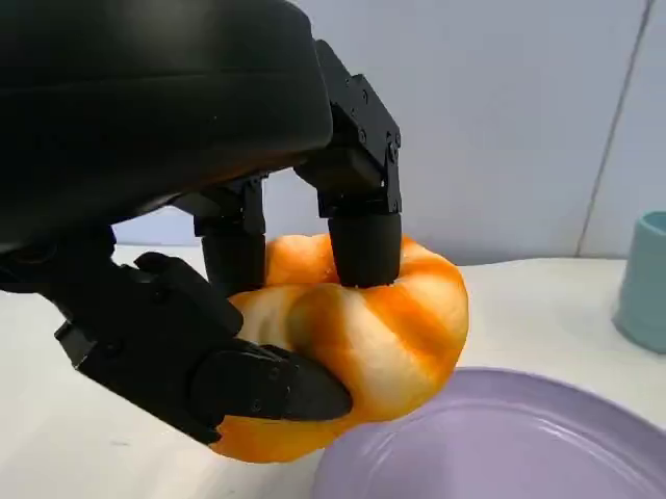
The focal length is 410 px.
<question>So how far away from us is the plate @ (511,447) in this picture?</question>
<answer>Somewhere near 23.0 centimeters.</answer>
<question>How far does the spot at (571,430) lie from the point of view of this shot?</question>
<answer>23.3 centimeters or so.</answer>
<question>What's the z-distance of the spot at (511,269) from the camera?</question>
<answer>Roughly 42.9 centimeters.</answer>
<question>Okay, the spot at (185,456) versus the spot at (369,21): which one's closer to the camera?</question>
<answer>Going with the spot at (185,456).</answer>
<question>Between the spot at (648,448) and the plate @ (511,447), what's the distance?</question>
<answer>Roughly 6.7 centimeters in a straight line.</answer>
